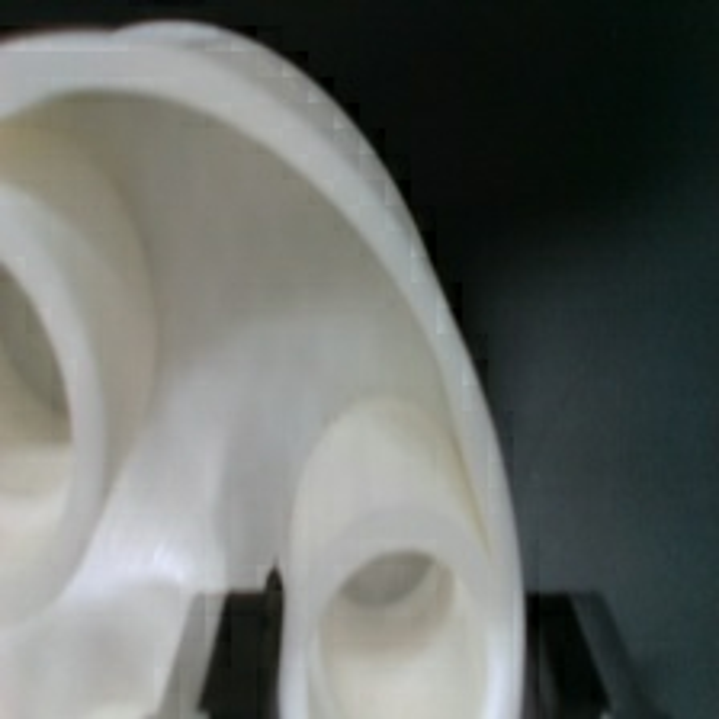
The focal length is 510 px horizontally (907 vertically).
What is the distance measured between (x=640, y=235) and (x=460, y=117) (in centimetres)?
3.8

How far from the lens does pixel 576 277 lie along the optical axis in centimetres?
9.6

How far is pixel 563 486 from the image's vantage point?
0.344 feet

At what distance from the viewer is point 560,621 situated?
10.7 centimetres

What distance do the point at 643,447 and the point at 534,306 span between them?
1.23 inches

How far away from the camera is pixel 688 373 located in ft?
0.338

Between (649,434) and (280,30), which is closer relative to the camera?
(280,30)

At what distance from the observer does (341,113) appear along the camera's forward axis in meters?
0.087

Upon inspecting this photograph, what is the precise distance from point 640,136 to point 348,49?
2.11 inches

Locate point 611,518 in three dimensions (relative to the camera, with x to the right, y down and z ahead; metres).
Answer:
(0.052, 0.020, 0.108)

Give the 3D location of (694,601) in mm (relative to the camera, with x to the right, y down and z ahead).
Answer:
(74, 31, 114)

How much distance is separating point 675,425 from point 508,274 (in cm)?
4.2

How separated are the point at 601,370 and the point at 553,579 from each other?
0.027m

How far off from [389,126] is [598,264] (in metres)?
0.043

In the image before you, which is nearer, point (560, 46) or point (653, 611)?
point (560, 46)

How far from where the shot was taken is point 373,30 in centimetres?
8.4

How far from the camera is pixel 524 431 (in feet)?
0.332

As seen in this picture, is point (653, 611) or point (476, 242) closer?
point (476, 242)

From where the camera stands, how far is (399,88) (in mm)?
86

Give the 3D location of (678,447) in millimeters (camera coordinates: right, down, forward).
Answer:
(65, 11, 106)

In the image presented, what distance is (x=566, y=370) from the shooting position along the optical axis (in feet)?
0.327
